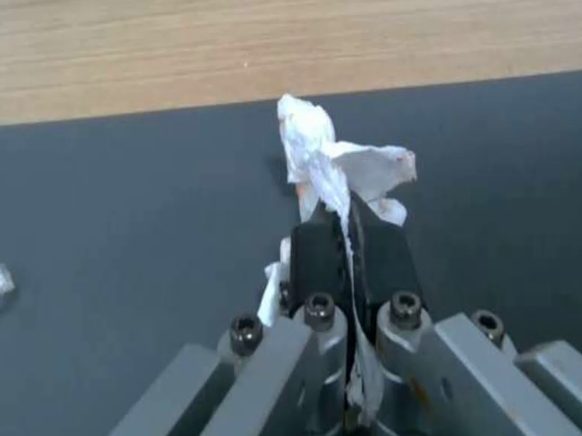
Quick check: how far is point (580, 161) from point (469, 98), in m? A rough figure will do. approx. 0.05 m
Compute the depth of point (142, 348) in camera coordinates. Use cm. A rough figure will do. approx. 11 cm
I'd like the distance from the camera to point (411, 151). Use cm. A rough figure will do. approx. 15 cm
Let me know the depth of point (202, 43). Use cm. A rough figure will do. approx. 24 cm
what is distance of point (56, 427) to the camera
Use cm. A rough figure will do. approx. 10 cm
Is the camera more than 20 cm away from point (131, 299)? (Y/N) N
